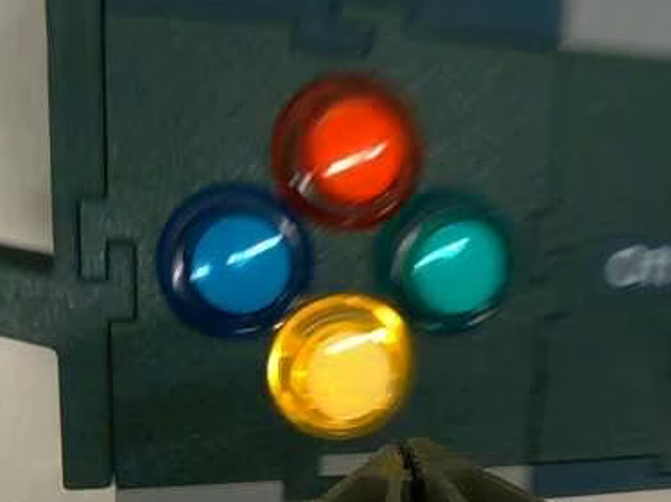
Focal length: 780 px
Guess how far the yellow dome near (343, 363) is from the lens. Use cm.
17.0cm
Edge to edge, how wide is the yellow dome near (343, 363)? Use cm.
3.3cm
